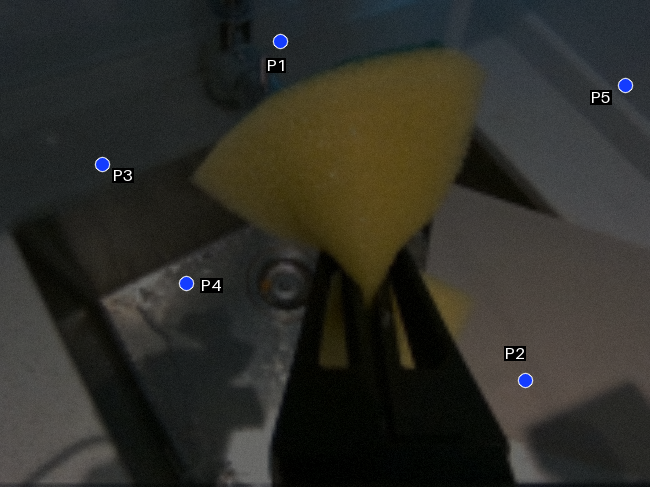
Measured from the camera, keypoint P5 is 48.7 cm away.
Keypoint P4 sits 53.9 cm from the camera.
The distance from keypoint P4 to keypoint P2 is 38.7 cm.
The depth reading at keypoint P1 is 51.0 cm.
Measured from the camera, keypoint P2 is 36.3 cm away.
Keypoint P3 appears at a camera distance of 41.4 cm.
